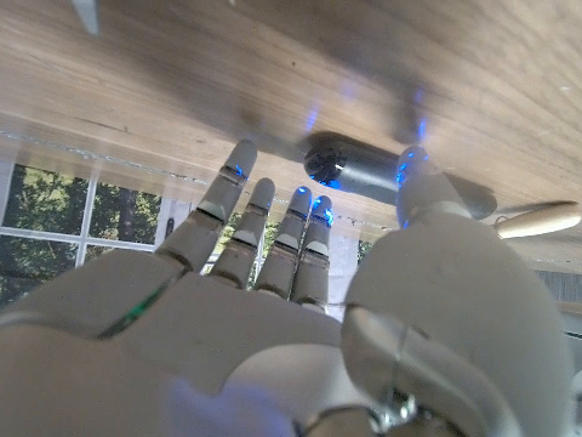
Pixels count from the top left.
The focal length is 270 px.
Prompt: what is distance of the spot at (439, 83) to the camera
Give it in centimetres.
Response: 9.2 cm

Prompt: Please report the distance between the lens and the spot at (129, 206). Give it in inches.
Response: 21.2 in

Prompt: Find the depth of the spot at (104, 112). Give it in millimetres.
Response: 179 mm

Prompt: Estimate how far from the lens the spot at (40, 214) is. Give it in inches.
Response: 19.6 in

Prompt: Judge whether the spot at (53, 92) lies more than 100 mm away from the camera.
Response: Yes

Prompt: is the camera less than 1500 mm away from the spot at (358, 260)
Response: Yes

